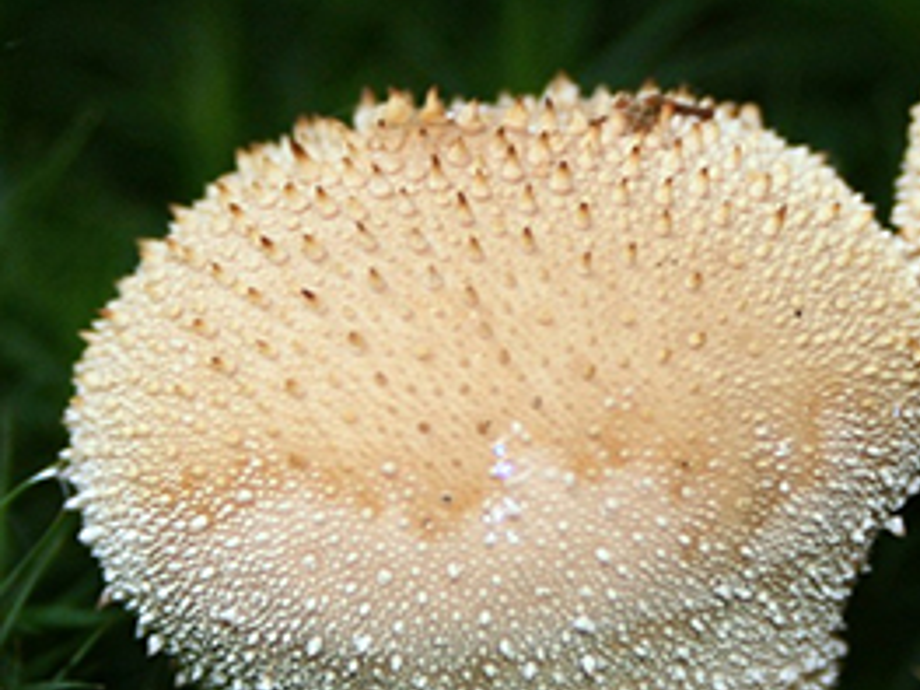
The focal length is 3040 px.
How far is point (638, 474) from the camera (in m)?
0.150
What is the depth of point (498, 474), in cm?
14.8
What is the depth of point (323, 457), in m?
0.150
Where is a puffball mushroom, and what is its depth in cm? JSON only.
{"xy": [515, 481], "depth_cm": 14.8}
